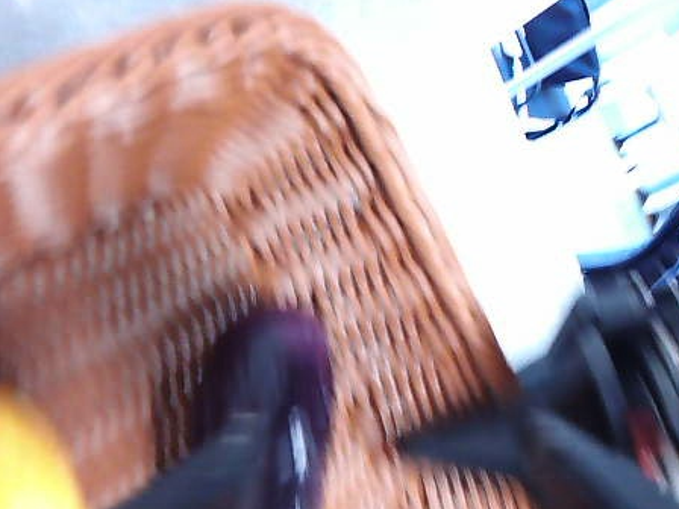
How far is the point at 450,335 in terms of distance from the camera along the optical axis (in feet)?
0.858

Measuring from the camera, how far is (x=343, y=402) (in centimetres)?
26.4

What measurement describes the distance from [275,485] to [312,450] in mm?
47

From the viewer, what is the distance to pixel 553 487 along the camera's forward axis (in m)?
0.090

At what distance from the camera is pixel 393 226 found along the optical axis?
10.37 inches

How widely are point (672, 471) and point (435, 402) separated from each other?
0.087 metres

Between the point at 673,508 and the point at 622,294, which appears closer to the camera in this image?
the point at 673,508

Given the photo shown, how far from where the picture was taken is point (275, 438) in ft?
0.642

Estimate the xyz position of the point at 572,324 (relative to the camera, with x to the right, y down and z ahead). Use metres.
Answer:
(0.091, 0.027, 0.262)

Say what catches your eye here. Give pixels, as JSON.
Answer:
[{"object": "eggplant", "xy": [278, 390]}]

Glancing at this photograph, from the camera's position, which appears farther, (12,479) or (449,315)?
(449,315)

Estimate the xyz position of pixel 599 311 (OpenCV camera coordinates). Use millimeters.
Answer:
(100, 22, 259)

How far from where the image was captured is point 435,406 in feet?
0.853

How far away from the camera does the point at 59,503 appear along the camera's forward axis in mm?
195

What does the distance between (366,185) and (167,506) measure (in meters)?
0.197

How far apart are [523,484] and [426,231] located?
0.329 ft

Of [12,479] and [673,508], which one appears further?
[12,479]

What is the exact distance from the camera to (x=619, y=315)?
252 millimetres
